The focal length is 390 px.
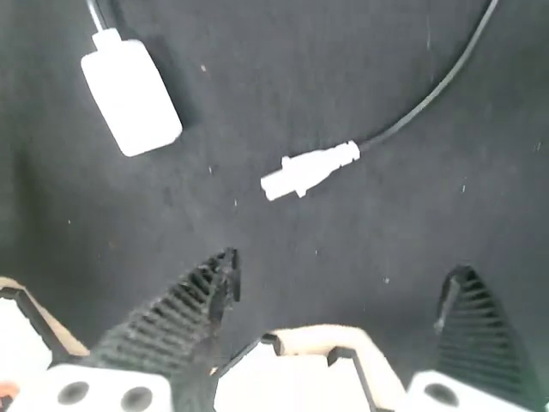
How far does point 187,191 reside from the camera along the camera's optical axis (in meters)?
0.22

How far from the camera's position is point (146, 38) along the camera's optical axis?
191 mm

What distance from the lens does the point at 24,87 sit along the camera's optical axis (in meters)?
0.20

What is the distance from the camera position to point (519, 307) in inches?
9.66

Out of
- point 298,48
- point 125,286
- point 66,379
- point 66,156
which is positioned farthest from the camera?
point 125,286

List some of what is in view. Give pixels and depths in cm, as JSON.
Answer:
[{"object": "white socket block", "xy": [130, 96], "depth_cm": 18.5}, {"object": "white two-prong plug", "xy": [309, 169], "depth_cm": 21.2}]

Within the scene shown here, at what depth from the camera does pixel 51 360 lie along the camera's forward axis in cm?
27.6

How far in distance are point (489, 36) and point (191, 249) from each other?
19.4cm

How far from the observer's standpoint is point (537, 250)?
0.23m

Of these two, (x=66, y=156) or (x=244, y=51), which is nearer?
(x=244, y=51)

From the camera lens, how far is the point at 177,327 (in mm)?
91

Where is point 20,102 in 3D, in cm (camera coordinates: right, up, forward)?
(-13.2, 5.2, 20.8)

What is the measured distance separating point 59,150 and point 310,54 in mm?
146

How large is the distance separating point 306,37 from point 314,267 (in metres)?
0.13

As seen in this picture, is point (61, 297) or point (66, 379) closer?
point (66, 379)

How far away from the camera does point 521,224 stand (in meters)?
0.22

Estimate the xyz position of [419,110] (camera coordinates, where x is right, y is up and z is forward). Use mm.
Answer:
(76, 46, 199)

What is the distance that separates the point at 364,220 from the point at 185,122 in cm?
11.5
